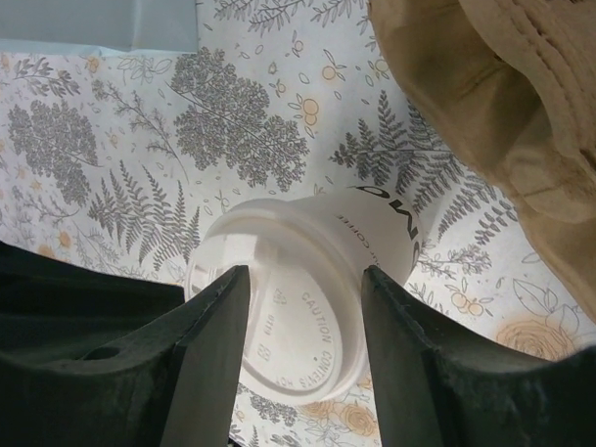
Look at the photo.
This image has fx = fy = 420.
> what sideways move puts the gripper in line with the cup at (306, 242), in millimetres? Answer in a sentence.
Taken left-right from the claw, the cup at (306, 242) is located 1 millimeter right.
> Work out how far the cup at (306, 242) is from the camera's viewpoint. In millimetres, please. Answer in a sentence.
Looking through the camera, the cup at (306, 242) is about 152 millimeters away.
